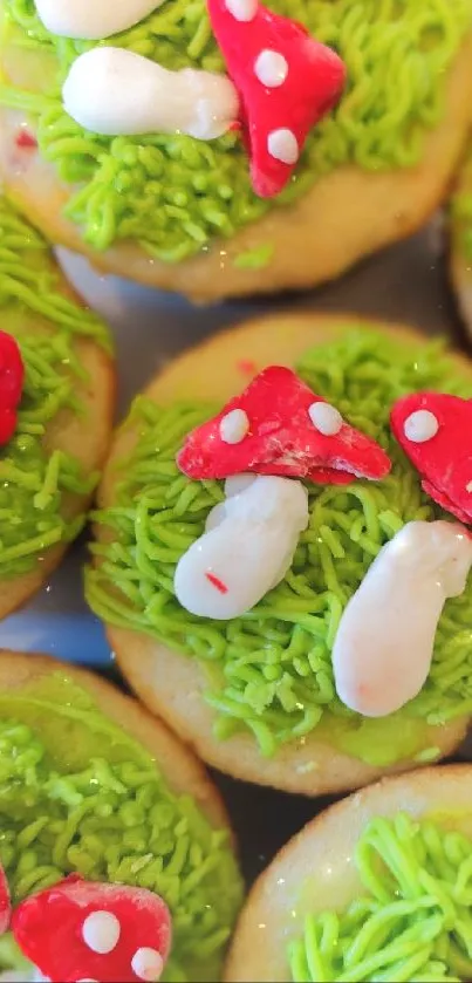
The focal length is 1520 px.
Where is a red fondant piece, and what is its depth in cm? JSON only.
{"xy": [280, 438], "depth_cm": 22.5}
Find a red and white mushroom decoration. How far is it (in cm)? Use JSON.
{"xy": [262, 487], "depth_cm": 22.5}
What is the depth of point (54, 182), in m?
0.244
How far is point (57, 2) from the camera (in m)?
0.232
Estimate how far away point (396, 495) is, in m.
0.229
